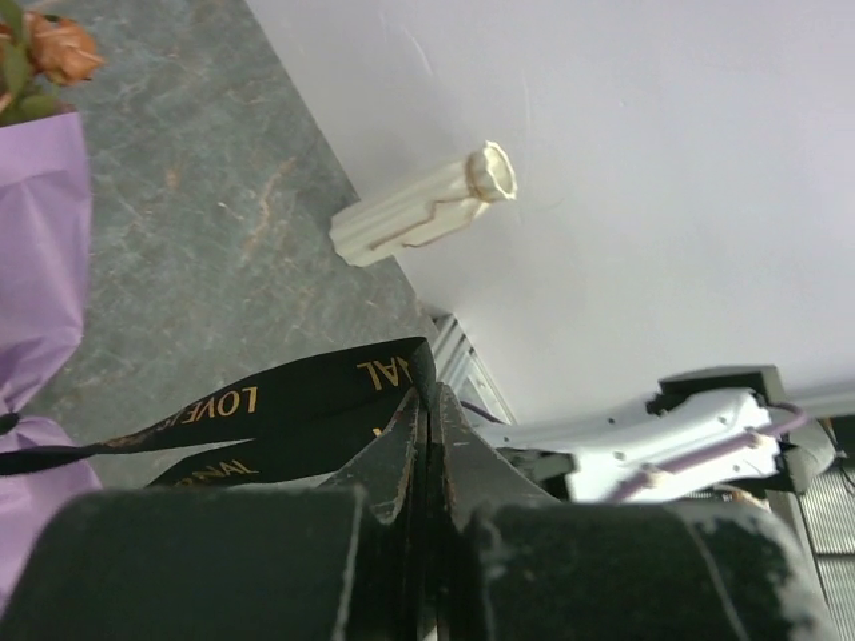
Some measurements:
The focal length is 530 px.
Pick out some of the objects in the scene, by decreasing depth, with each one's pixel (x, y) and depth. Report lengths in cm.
white vase: [442, 200], 59.3 cm
purple wrapped flower bouquet: [46, 195], 33.8 cm

